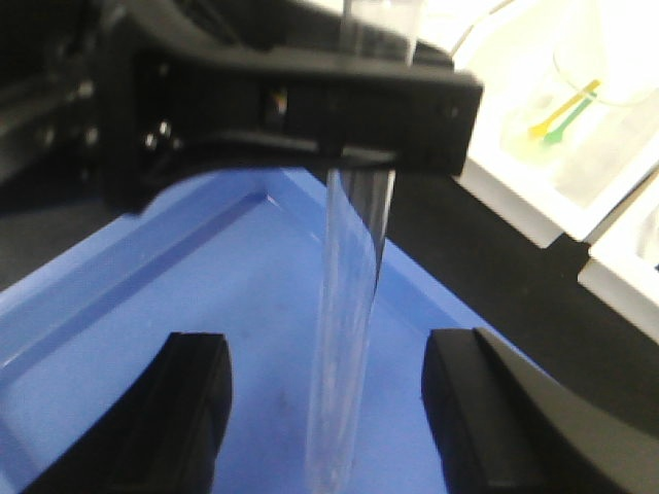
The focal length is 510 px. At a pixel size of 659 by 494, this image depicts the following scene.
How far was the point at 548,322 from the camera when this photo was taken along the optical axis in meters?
0.399

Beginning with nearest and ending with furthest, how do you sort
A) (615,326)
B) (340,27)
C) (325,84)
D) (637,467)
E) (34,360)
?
(637,467)
(325,84)
(340,27)
(34,360)
(615,326)

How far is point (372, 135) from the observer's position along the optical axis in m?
0.110

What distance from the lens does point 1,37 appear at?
0.099 metres

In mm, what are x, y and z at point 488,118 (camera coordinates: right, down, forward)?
(140, -99, 449)

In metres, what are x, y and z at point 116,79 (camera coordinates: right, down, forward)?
(-0.038, -0.027, 0.093)

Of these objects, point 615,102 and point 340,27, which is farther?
point 615,102

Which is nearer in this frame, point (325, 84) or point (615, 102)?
point (325, 84)

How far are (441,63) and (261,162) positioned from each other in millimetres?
48

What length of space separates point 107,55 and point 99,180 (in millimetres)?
25

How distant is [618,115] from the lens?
443 mm

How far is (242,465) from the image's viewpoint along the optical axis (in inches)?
12.09

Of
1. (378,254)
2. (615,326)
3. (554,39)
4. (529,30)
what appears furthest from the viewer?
(554,39)

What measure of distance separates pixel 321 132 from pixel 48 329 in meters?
0.289

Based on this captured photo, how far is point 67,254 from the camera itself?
32.6cm

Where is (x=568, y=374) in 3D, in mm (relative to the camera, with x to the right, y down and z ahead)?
(176, 105, 378)

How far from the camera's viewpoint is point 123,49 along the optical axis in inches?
3.55

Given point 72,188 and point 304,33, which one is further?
point 304,33

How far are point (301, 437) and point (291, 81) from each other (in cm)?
27.6

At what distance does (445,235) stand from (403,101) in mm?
333

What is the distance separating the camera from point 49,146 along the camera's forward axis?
95 millimetres

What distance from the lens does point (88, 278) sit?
32.9cm

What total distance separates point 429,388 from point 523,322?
0.319 meters
